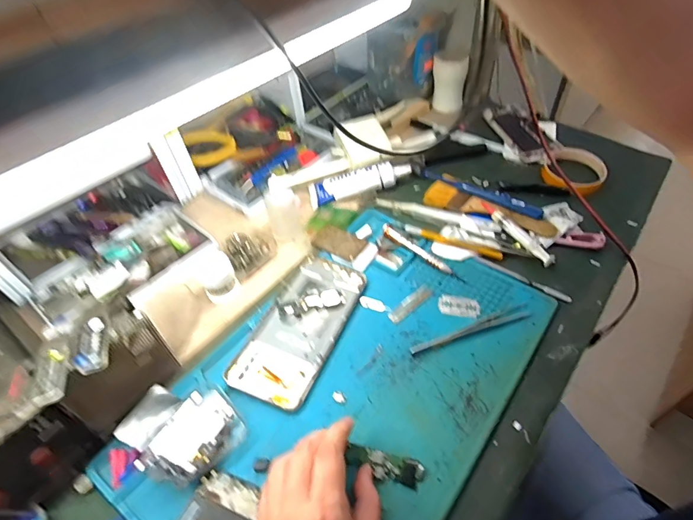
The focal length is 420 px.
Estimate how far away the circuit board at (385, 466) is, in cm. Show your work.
Opposite edges: (344, 456), (424, 477)
Real span across the line of sight ≈ 6.6 cm
Span in pixels = √((424 - 344)² + (477 - 456)²) = 83 px
Distance = focal length · real span / span in pixels = 420 · 6.6 / 83 = 33.4 cm
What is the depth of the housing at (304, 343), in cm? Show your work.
Opposite edges: (332, 261), (258, 398)
Real span across the line of sight ≈ 15.7 cm
Span in pixels = √((332 - 258)² + (398 - 261)²) = 156 px
Distance = focal length · real span / span in pixels = 420 · 15.7 / 156 = 42.3 cm
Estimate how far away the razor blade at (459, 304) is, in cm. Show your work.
Opposite edges: (437, 303), (481, 309)
Real span across the line of sight ≈ 4.6 cm
Span in pixels = √((481 - 437)² + (309 - 303)²) = 44 px
Distance = focal length · real span / span in pixels = 420 · 4.6 / 44 = 43.9 cm
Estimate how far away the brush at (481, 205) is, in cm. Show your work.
Opposite edges: (425, 193), (557, 229)
Real span across the line of sight ≈ 17.1 cm
Span in pixels = √((557 - 425)² + (229 - 193)²) = 137 px
Distance = focal length · real span / span in pixels = 420 · 17.1 / 137 = 52.4 cm
